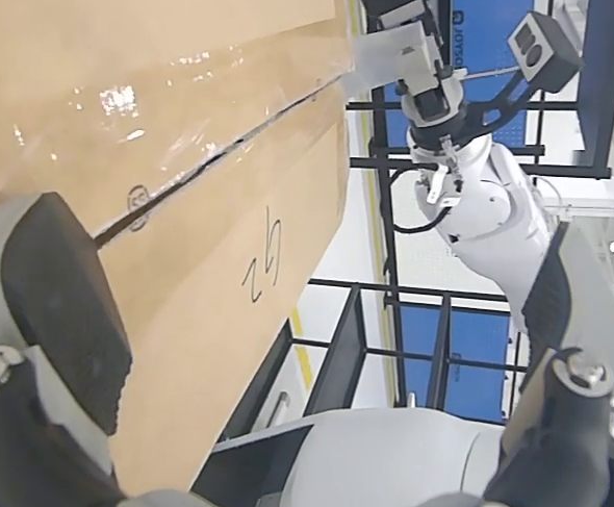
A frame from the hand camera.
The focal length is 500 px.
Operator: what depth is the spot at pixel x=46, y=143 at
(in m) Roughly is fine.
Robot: Around 0.11 metres.
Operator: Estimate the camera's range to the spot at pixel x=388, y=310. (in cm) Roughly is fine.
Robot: Its depth is about 389 centimetres.
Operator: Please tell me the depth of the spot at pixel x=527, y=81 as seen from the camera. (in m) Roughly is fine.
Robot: Roughly 0.39 metres.
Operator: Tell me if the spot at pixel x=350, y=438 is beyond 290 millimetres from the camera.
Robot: Yes.
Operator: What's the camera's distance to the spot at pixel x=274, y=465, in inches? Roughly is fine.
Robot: Around 26 inches.
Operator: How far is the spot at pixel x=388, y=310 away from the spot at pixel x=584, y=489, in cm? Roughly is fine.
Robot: They're about 388 centimetres apart.
